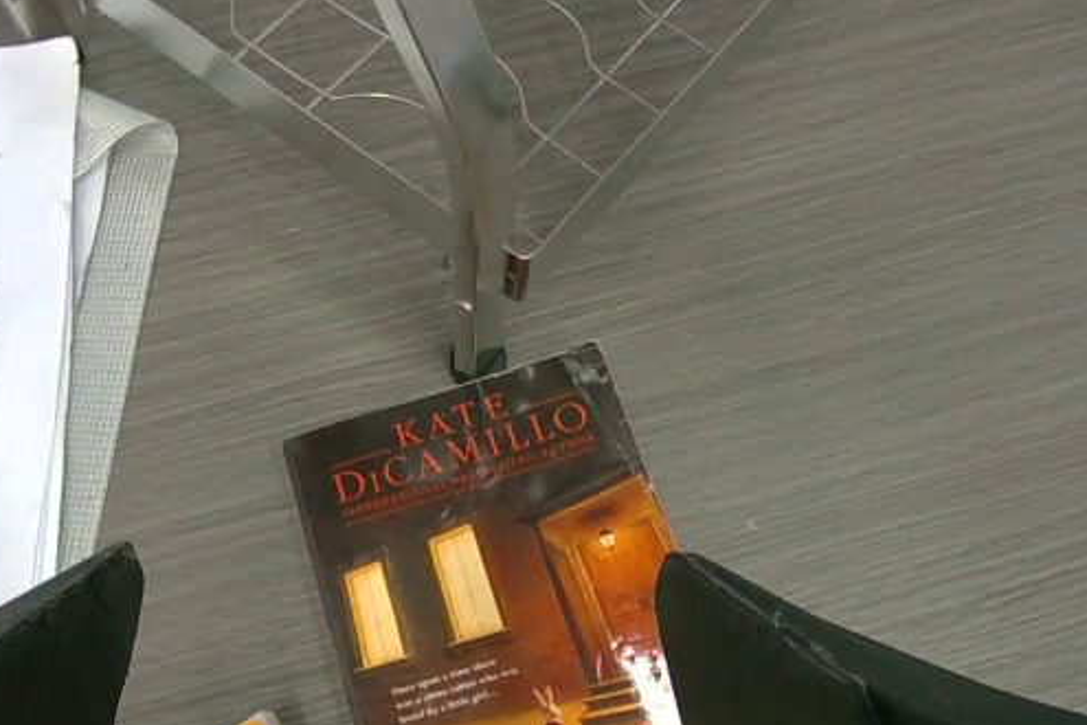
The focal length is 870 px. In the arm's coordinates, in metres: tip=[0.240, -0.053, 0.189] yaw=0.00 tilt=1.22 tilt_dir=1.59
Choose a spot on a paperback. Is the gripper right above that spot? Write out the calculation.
Paperback: pixel (490, 633)
Where the gripper would land: (434, 667)
Offset right in the image ≈ 0.020 m
Offset up in the image ≈ 0.012 m
Image right, in the arm's axes = (cos(yaw), sin(yaw)) = (cos(0.00), sin(0.00)) = (1.000, 0.000)
Image up, in the arm's axes = (-sin(yaw), cos(yaw)) = (0.000, 1.000)
Move = offset right × image right + offset up × image up = 0.020 × (1.000, 0.000) + 0.012 × (0.000, 1.000) = (0.020, 0.012) m
New position = tip + move = (0.240, -0.053) + (0.020, 0.012) = (0.260, -0.041) m
Length of the move = √(0.020² + 0.012²) = 0.023 m
Lined up (within 0.02 m)? 0.023 ≥ 0.02, so no
